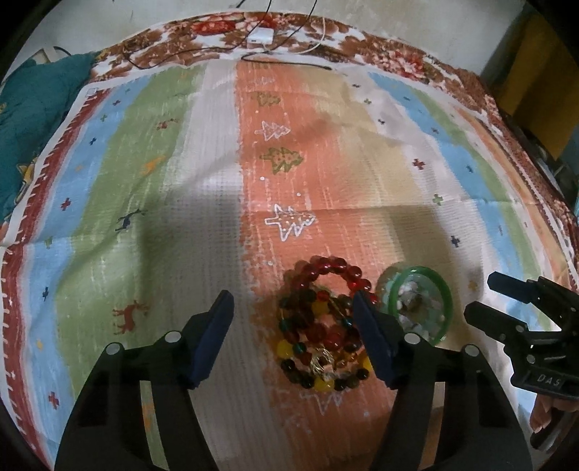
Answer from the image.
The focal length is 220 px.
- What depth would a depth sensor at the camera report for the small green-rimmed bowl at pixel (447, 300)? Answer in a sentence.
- The photo places the small green-rimmed bowl at pixel (447, 300) at a depth of 16.4 cm.
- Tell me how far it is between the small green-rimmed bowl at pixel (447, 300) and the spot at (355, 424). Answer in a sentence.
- The segment joining the small green-rimmed bowl at pixel (447, 300) and the spot at (355, 424) has a length of 13.3 cm.
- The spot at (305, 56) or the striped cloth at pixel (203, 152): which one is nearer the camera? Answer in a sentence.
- When the spot at (305, 56) and the striped cloth at pixel (203, 152) are compared by distance to the camera, the closer is the striped cloth at pixel (203, 152).
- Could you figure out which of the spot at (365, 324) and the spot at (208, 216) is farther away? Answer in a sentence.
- Looking at the spot at (365, 324) and the spot at (208, 216), the one further back is the spot at (208, 216).
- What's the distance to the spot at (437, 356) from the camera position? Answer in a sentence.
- The spot at (437, 356) appears at a camera distance of 6.1 cm.
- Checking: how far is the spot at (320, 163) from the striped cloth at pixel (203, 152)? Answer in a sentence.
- From the spot at (320, 163) to the striped cloth at pixel (203, 152) it is 12.6 cm.
